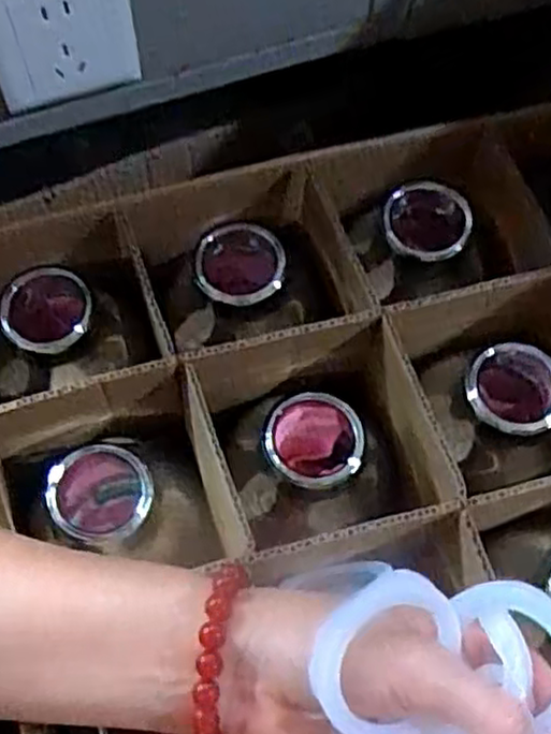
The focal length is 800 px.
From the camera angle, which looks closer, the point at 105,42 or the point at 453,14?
the point at 105,42

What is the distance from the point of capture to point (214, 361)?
429 mm

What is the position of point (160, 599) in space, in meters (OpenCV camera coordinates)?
(-0.042, 0.084, 0.282)

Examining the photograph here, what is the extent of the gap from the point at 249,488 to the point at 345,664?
19.5cm

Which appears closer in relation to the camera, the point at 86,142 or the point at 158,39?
the point at 158,39

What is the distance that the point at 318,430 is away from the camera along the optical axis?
1.442 ft

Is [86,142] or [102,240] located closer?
[102,240]

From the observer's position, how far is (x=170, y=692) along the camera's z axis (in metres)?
0.28

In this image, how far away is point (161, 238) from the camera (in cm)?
51.2

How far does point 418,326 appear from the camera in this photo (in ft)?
1.48

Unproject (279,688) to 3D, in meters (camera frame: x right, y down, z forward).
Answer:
(0.001, 0.112, 0.271)

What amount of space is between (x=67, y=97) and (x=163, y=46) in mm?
67

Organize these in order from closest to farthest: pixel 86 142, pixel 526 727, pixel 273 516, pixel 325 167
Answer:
pixel 526 727, pixel 273 516, pixel 325 167, pixel 86 142

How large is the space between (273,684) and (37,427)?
217 millimetres

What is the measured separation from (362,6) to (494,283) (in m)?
0.22

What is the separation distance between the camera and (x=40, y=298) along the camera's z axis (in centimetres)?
49.3

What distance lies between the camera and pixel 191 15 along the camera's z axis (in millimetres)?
501

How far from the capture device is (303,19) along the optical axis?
53.2 cm

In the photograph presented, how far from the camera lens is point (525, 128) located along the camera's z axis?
19.85 inches

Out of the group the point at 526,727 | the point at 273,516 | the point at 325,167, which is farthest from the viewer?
the point at 325,167

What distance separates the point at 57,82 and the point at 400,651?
394 millimetres

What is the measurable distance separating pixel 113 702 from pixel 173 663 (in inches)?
1.07

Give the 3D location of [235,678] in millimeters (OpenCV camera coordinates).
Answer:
(-14, 109, 271)
